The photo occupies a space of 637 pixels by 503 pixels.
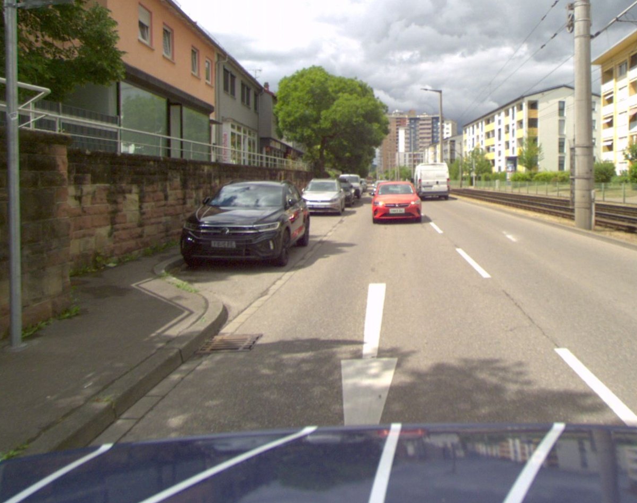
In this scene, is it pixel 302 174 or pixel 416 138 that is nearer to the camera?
pixel 302 174

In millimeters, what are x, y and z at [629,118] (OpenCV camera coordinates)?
(31929, -13277, 43460)

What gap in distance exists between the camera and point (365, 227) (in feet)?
54.1

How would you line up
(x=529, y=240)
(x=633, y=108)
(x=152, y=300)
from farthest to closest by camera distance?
(x=633, y=108) > (x=529, y=240) > (x=152, y=300)

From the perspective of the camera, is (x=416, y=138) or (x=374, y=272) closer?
(x=374, y=272)

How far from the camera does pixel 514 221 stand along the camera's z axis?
632 inches

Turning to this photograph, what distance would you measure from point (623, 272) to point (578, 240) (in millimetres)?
3894

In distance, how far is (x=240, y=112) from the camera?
2894 cm

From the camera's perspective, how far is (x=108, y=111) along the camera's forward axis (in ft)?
46.8

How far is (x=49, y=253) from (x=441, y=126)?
40.9 meters

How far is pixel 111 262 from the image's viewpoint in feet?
28.7

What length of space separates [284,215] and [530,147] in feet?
195

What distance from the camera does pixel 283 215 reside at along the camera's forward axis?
9.40 m

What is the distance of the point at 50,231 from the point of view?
17.4 ft

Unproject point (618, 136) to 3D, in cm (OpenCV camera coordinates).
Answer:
(3227, -1207, 4585)

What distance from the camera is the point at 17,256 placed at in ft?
15.9

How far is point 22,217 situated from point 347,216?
1697 centimetres

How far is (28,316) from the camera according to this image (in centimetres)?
510

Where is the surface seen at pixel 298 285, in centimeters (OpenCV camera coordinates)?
(-22, 52, 807)

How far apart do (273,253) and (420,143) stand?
69.2 meters

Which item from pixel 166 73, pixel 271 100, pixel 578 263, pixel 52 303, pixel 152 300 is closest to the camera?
pixel 52 303

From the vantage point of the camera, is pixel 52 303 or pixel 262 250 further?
pixel 262 250

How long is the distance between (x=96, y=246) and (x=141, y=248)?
4.72 feet
